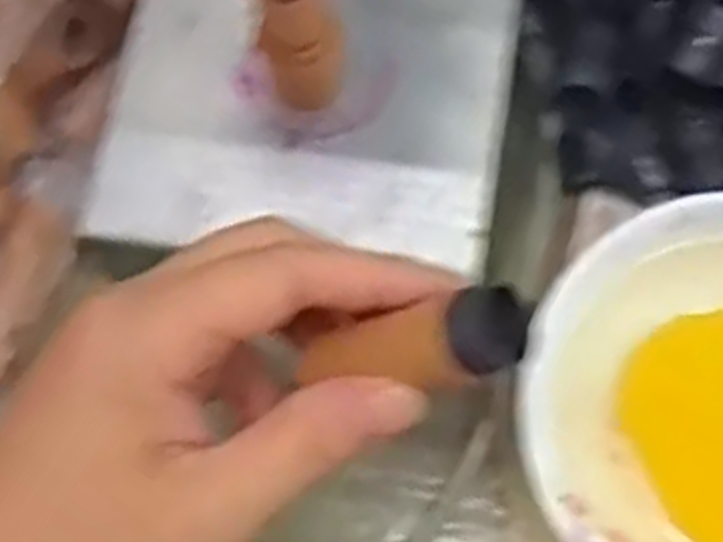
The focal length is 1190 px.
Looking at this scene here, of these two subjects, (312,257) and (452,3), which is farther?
(452,3)

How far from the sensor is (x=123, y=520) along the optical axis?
269 millimetres

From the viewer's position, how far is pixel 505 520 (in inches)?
14.67

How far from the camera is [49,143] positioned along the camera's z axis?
40.3cm

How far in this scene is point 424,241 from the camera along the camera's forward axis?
356 mm

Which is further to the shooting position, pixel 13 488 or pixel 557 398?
pixel 557 398

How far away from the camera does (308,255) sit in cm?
27.8

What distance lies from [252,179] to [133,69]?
56 mm

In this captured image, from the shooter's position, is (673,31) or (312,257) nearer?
(312,257)

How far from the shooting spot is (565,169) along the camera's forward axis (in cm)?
38.6

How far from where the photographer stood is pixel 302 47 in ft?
1.112

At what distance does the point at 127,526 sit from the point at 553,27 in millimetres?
212

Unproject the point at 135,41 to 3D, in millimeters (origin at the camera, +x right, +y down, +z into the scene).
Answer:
(-73, -74, 382)

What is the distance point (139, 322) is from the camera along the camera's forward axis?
26.5cm

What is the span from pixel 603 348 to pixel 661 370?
19 mm

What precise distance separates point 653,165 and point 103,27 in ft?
0.628

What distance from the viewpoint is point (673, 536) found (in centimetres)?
35.4

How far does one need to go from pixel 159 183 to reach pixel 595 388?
147 mm

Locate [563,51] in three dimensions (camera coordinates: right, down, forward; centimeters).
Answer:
(6.6, -7.2, 38.7)

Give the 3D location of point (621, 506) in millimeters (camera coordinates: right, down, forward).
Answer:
(77, 70, 358)

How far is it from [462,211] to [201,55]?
0.096 meters
